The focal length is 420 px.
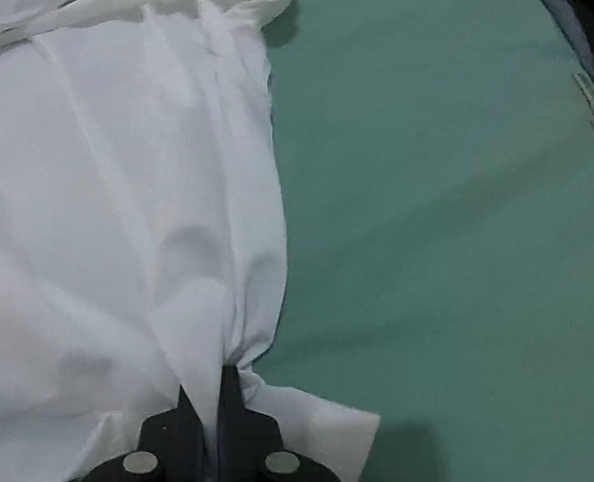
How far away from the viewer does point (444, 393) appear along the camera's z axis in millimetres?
123

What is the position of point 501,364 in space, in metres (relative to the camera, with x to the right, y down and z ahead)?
(0.072, 0.039, 0.127)

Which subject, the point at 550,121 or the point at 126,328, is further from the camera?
the point at 550,121

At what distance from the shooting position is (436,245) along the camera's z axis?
0.143m

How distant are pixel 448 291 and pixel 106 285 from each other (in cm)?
11.5

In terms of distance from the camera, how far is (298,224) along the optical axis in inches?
5.66

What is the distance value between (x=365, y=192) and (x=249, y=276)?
0.172ft

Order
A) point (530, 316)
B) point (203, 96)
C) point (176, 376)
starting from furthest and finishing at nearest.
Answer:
point (203, 96), point (530, 316), point (176, 376)

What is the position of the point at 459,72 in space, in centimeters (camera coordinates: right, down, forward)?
(8.3, -8.2, 18.5)

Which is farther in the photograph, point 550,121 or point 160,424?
point 550,121

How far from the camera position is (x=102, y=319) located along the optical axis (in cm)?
12.0

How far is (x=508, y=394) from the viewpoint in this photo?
0.123 m

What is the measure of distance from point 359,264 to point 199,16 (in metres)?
0.142

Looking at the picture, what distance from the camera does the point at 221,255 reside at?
0.128 meters

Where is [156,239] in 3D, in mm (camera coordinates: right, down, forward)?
(-45, -1, 132)

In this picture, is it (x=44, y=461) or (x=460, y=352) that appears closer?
(x=44, y=461)

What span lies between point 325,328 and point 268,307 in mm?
19

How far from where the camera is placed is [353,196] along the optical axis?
148 millimetres

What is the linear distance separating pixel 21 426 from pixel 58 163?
10.2 centimetres

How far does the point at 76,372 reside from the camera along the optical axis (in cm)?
11.1

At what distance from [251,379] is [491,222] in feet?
0.342

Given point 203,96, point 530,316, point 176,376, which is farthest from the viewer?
point 203,96

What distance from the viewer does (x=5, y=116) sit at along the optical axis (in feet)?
0.511
